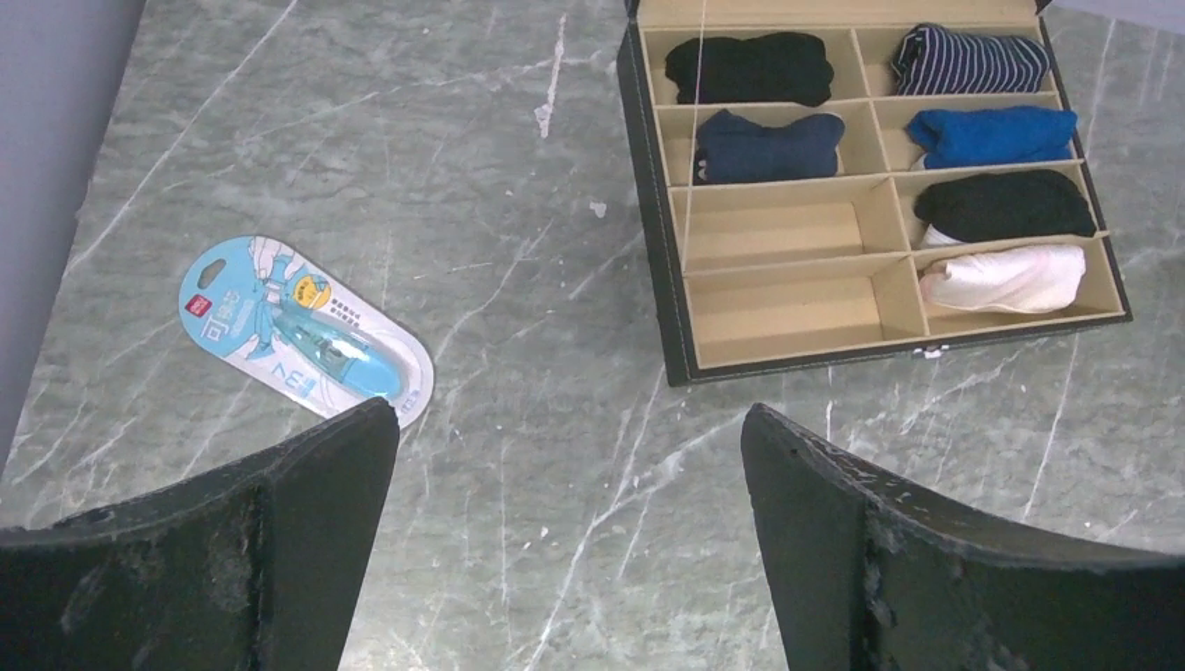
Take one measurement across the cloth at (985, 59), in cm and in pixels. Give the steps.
Real size ~ 12.0 cm
Edge pixels: (892, 59), (1050, 59)
Size in pixels = 1050 - 892 = 158 px
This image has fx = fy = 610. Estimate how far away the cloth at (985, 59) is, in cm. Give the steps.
Distance = focal length * real size / size in pixels = 610 * 12.0 / 158 = 46.3 cm
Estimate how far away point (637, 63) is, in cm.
40.4
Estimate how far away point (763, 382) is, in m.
0.42
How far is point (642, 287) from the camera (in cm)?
42.3
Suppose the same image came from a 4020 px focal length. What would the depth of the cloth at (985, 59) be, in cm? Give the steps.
Distance = focal length * real size / size in pixels = 4020 * 12.0 / 158 = 305.3 cm
